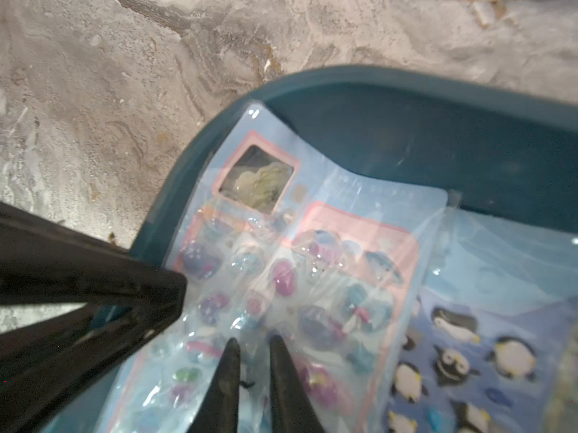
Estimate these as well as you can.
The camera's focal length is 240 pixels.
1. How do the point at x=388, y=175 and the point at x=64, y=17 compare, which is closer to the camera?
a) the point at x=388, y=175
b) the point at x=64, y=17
a
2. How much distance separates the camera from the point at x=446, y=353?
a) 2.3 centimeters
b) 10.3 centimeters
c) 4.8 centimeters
b
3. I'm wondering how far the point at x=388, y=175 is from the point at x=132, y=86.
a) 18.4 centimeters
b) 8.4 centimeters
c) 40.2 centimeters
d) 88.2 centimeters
a
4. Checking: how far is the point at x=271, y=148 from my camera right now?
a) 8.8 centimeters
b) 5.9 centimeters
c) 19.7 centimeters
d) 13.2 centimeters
a
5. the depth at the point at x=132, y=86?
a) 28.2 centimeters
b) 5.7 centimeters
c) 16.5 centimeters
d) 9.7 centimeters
c
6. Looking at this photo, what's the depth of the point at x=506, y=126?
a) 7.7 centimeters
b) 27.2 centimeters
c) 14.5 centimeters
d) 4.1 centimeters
a
